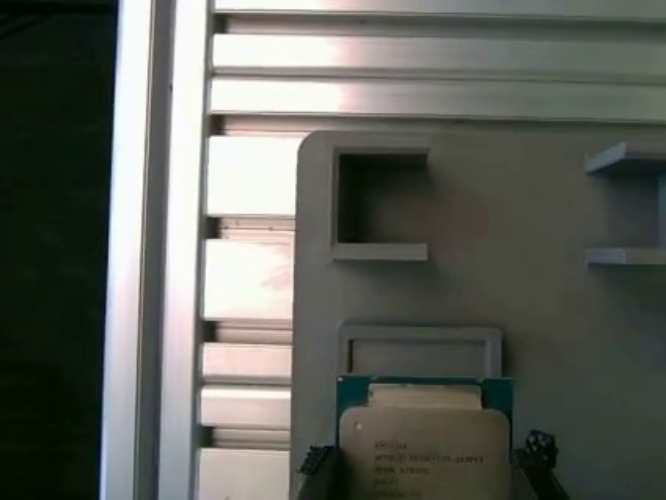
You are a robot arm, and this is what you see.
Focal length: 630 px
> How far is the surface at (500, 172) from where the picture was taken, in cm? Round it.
~23 cm
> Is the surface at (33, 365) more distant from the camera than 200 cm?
no
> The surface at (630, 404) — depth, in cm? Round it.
~22 cm
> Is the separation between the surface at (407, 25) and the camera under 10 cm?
no
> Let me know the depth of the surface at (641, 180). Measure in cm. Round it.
~22 cm
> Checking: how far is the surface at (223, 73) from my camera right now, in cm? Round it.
~25 cm
